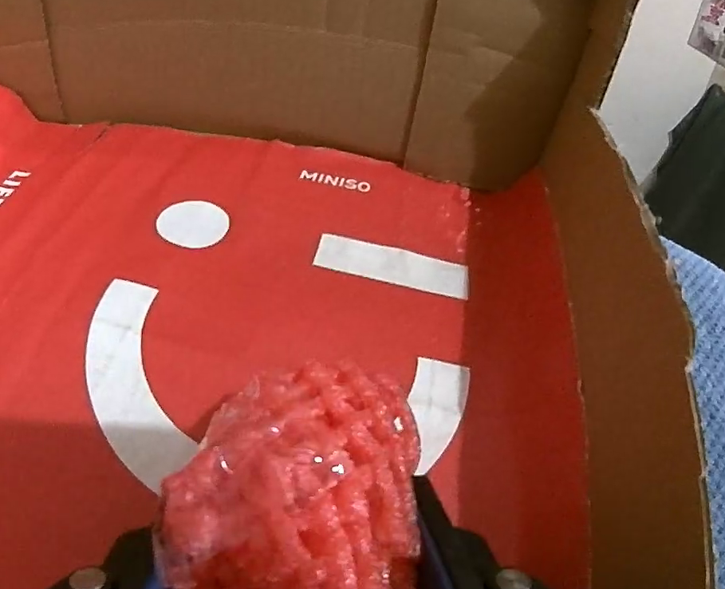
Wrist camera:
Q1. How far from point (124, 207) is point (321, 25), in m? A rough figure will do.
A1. Just about 0.13 meters.

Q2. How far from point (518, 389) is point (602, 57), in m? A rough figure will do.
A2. Just about 0.14 meters.

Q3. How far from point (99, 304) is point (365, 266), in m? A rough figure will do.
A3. Just about 0.11 meters.

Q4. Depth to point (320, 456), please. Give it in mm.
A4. I'd say 83 millimeters.

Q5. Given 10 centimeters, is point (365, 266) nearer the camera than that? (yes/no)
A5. No

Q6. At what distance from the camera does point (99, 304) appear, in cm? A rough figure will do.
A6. Point (99, 304) sits about 16 centimeters away.

